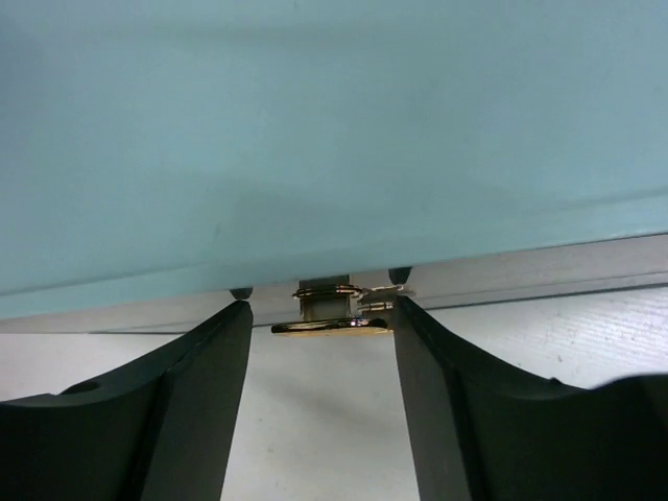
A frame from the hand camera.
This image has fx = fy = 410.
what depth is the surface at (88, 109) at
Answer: About 15 centimetres.
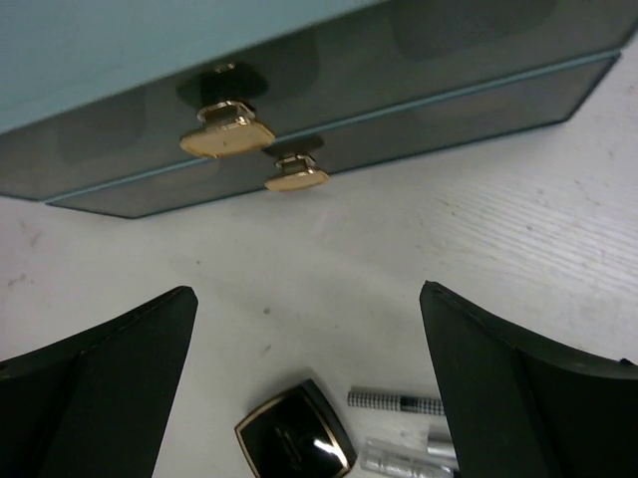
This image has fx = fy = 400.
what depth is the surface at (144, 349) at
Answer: About 11 centimetres.
